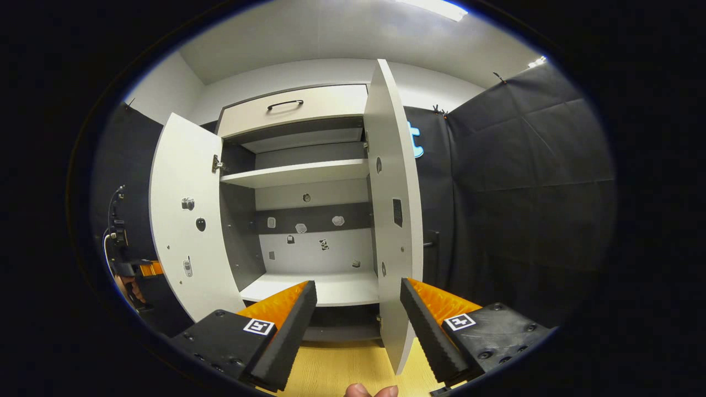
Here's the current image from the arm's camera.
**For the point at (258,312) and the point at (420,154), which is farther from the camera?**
the point at (420,154)

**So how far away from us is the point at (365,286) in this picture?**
about 56.0 cm

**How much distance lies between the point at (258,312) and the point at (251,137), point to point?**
about 56.3 cm

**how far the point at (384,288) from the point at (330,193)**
about 49.1 cm

